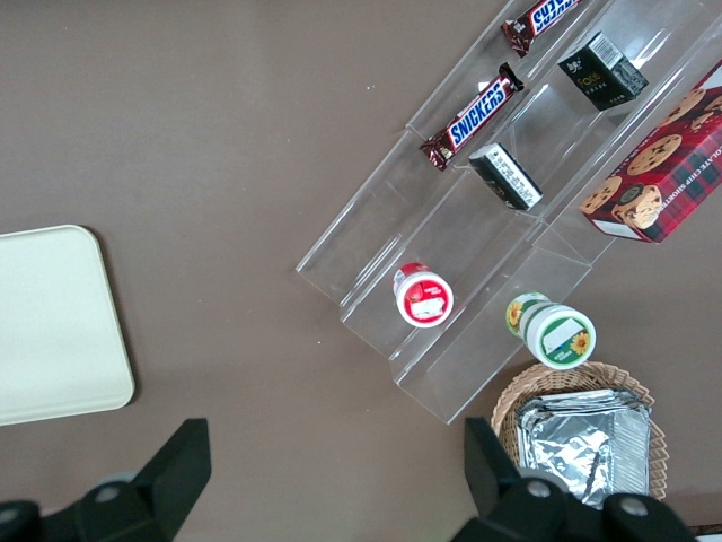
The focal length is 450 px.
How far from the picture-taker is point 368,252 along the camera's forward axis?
59.6 centimetres

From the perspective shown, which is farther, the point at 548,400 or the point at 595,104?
the point at 548,400

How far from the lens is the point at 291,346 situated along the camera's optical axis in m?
0.615

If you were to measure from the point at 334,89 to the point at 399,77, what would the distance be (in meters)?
0.083

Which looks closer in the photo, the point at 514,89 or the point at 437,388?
the point at 514,89

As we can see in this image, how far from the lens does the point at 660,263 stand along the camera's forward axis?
0.608m

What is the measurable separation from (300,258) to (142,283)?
211 millimetres

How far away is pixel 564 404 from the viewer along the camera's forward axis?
0.588 m

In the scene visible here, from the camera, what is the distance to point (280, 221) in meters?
0.586

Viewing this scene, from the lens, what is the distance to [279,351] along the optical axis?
61.7 centimetres

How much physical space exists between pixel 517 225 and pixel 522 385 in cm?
21.4

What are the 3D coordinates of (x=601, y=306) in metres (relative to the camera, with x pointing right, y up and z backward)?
(0.322, -0.054, -0.619)

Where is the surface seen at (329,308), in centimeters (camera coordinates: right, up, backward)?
(-5.2, -5.6, -61.0)

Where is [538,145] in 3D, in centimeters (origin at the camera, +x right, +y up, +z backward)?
(21.7, 15.6, -57.2)

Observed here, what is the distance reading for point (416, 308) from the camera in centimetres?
40.3

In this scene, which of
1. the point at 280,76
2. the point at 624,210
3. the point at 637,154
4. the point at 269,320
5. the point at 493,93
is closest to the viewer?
the point at 624,210

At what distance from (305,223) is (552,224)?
29.9 cm

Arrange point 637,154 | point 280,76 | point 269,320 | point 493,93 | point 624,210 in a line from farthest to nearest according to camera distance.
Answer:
point 269,320 > point 280,76 > point 493,93 > point 637,154 > point 624,210

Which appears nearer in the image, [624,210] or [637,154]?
[624,210]

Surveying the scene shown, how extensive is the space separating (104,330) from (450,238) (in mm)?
477

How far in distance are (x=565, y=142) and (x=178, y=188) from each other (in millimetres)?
496

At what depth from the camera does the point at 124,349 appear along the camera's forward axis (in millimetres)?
608

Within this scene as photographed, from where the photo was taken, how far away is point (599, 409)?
1.898 feet
